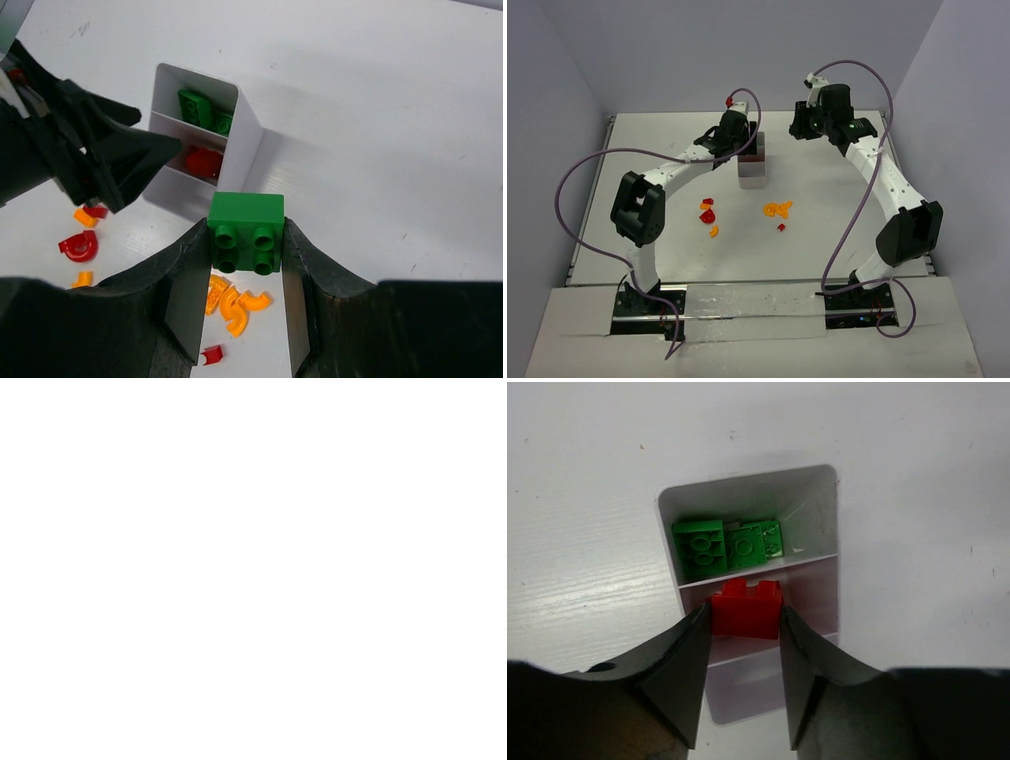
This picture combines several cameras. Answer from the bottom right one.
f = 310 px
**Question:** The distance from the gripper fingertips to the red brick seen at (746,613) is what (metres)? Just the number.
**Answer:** 0.006

